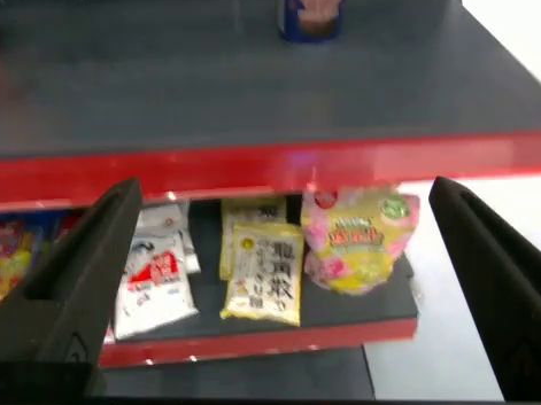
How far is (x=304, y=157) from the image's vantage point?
0.304 m

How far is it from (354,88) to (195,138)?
0.154 m

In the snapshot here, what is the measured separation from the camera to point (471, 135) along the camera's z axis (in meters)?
0.314

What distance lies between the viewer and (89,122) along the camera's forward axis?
31.4cm

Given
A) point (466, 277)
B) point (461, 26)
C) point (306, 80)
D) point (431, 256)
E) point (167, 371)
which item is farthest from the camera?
point (431, 256)

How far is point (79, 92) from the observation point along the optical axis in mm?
345

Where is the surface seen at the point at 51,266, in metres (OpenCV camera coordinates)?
(-0.050, 0.015, 0.084)

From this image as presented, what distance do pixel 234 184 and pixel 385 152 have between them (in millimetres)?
125

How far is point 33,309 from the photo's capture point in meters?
0.074

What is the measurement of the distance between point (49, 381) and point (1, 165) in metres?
0.282

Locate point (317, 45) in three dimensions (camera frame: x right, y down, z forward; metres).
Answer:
(0.050, -0.166, 0.402)

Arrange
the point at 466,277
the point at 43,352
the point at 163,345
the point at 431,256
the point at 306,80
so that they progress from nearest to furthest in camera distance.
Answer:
the point at 43,352 < the point at 466,277 < the point at 306,80 < the point at 163,345 < the point at 431,256

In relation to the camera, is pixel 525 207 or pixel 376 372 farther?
pixel 525 207

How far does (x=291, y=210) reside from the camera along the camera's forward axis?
772 mm

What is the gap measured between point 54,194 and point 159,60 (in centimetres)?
17.5

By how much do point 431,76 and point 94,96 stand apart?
315 millimetres

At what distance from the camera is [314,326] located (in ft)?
2.114

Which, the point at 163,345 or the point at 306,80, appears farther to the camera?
the point at 163,345

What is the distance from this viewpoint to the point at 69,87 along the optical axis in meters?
0.350

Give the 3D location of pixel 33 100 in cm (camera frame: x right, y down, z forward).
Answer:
(-21.6, -9.3, 33.7)

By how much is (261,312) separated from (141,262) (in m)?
0.227

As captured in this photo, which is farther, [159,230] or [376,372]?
[376,372]

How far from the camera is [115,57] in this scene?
38.8 cm
